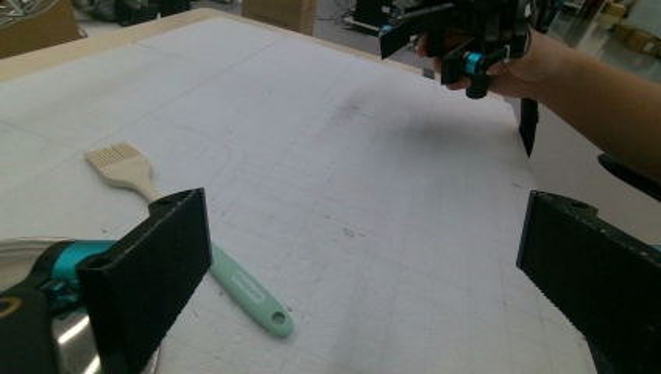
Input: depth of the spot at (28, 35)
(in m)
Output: 1.419
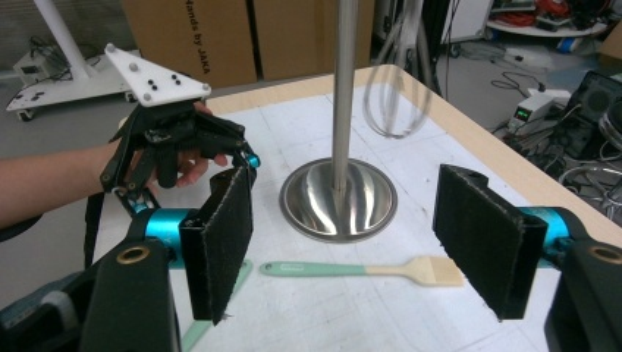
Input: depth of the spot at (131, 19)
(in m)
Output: 1.650
